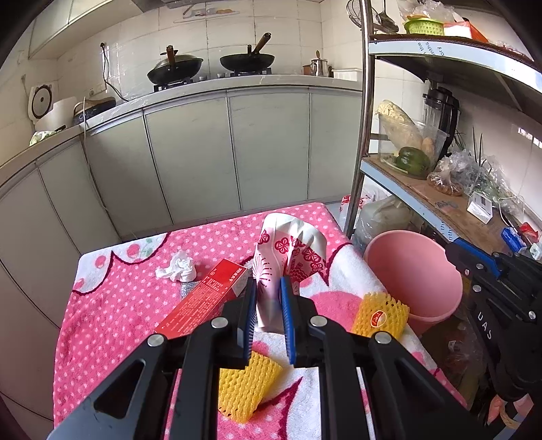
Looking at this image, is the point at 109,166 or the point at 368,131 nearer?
the point at 368,131

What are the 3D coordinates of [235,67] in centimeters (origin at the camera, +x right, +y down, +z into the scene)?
(-19.4, -84.9, 93.0)

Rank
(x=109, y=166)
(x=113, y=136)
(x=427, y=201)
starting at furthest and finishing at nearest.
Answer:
(x=109, y=166) > (x=113, y=136) > (x=427, y=201)

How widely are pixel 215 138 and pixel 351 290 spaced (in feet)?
2.925

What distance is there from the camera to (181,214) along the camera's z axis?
1.084 meters

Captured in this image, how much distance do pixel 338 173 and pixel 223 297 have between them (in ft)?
3.754

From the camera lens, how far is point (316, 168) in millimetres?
1148

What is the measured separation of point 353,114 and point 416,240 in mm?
887

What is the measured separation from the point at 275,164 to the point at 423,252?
843 millimetres

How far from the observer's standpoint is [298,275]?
0.472 ft

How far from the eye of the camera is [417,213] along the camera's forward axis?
43.5cm

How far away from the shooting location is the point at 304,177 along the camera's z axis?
1.161 m

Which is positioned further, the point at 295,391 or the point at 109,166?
the point at 109,166

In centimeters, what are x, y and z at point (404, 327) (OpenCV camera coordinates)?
(16.3, 12.8, 19.2)

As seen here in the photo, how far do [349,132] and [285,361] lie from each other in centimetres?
116.5

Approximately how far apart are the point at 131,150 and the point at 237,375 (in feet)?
3.384

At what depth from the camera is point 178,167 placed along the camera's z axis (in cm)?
93.7

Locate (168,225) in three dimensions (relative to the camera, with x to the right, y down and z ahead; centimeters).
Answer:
(-58.2, 2.9, 109.9)

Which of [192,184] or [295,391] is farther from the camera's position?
[192,184]

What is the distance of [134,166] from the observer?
854 mm

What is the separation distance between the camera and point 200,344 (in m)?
0.061

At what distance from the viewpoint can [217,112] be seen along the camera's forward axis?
843 mm

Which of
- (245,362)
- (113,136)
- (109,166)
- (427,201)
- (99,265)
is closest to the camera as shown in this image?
(245,362)
